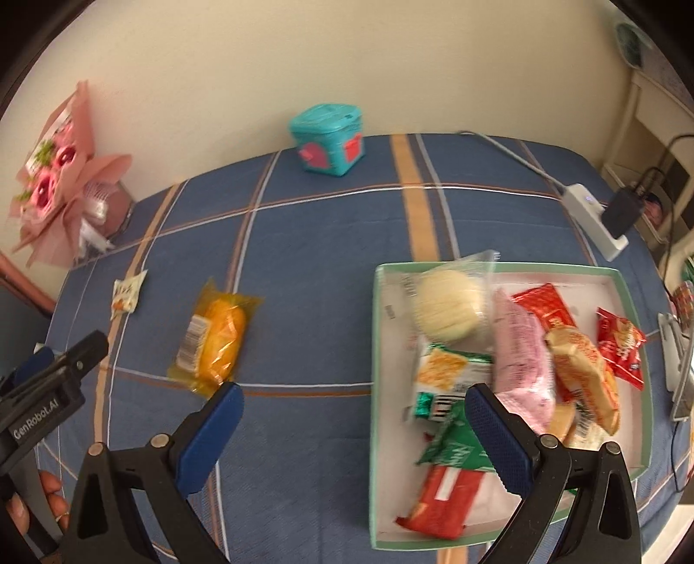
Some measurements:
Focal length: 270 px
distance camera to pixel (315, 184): 332 millimeters.
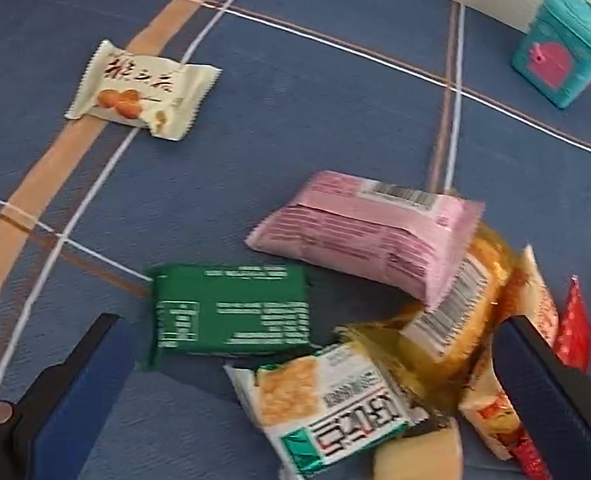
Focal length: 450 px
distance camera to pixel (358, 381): 195 millimeters.
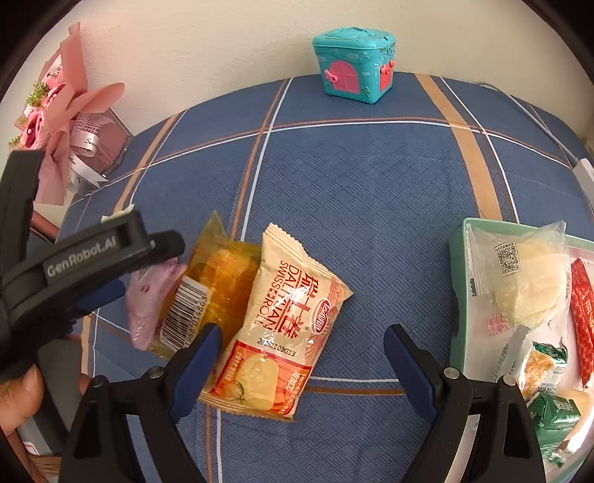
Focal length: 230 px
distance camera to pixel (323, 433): 115 millimeters.
